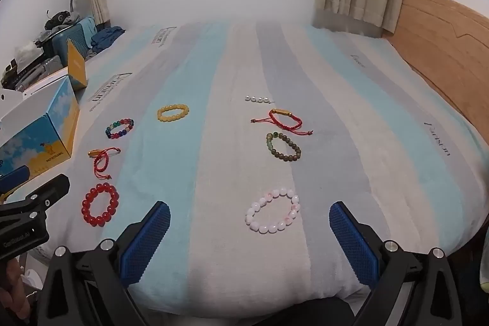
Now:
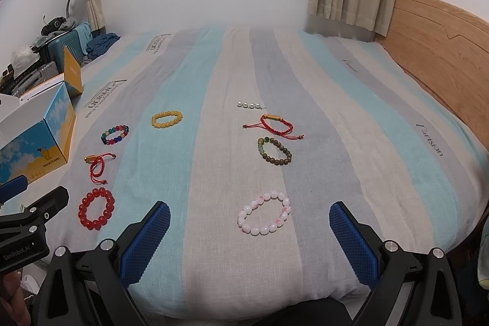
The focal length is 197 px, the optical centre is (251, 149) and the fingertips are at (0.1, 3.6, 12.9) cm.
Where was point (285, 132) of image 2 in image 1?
[294, 127]
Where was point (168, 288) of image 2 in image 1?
[174, 287]
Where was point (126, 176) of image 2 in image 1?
[130, 172]
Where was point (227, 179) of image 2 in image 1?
[234, 176]
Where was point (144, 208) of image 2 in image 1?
[148, 205]
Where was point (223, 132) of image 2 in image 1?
[230, 127]
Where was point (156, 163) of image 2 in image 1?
[162, 157]
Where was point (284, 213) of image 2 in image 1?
[293, 211]
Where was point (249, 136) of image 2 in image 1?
[257, 131]
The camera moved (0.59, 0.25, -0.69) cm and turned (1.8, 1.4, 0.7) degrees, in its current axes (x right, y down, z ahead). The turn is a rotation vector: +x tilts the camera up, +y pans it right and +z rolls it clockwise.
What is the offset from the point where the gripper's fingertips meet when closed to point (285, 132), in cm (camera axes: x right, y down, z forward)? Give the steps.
In image 1: (294, 127)
Lens distortion: small
Without the rotation = (294, 127) rotated by (-1.8, -1.4, -0.7) degrees = (289, 133)
Disparity in x = 289 − 285 = 4 px, too small to triangulate
Depth ≈ 37.8 cm
Right of the camera = (x − centre x) × depth / focal length = (285 − 251) × 37.8 / 197 = 6.5 cm
Down from the camera = (y − centre y) × depth / focal length = (132 − 149) × 37.8 / 197 = -3.3 cm
From the fingertips = (right, down, depth) − fingertips = (6.5, -3.3, 37.8) − (0.1, 3.6, 12.9) = (6.4, -6.9, 24.9) cm
Is that point where the fingertips would close? no
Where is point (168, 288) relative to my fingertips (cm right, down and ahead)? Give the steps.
In image 1: (174, 287)
Lens distortion: too large to triangulate
Depth ≈ 17.4 cm
Right of the camera ≈ -9.9 cm
Down from the camera ≈ 16.6 cm
From the fingertips = (right, down, depth) − fingertips = (-9.9, 16.6, 17.4) − (0.1, 3.6, 12.9) = (-10.0, 13.0, 4.5) cm
Is that point where the fingertips would close? no
